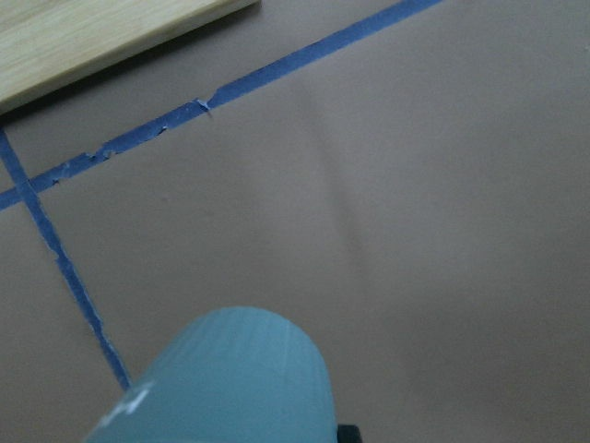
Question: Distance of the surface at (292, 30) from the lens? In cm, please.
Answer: 25.2 centimeters

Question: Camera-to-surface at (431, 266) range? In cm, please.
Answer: 26.8 centimeters

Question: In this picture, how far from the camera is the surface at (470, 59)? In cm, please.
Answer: 25.2 centimeters

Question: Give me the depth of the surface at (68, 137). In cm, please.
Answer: 26.4 centimeters

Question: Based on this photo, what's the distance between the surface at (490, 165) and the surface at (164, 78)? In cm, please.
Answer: 20.5 centimeters

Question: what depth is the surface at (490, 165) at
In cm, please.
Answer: 25.9 centimeters

